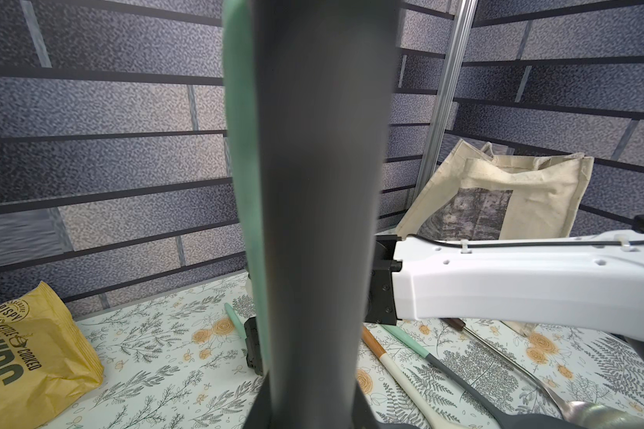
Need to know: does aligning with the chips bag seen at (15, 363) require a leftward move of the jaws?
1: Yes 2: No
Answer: 1
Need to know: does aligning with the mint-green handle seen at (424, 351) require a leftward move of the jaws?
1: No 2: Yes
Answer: 1
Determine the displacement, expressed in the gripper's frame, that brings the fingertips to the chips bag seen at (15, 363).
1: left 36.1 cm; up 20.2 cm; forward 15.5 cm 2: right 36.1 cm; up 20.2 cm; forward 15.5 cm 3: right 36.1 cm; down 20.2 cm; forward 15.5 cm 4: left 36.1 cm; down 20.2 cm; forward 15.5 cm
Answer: 4
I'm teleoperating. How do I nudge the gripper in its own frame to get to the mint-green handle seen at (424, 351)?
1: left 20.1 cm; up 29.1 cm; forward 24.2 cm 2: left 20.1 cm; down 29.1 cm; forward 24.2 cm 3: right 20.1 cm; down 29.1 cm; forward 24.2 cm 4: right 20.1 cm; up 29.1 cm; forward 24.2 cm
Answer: 3
